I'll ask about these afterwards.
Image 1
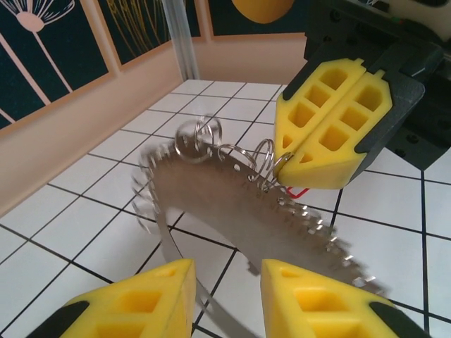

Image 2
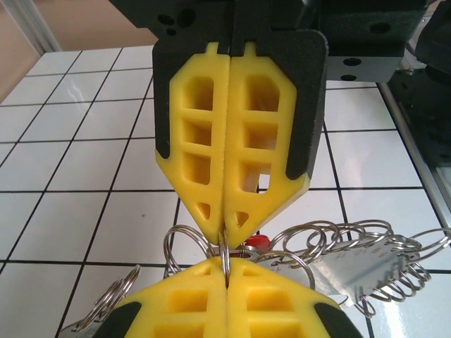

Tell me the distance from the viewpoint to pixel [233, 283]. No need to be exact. 7 cm.
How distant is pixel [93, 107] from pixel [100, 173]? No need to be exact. 17 cm.
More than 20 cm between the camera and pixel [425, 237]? Yep.
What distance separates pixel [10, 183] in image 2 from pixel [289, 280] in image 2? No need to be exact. 47 cm.
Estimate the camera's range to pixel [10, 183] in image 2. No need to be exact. 41 cm.
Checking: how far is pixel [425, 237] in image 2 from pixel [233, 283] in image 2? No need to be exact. 31 cm.
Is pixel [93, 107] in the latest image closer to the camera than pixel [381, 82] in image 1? Nope.
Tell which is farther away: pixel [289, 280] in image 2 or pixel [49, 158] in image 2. Pixel [49, 158] in image 2.
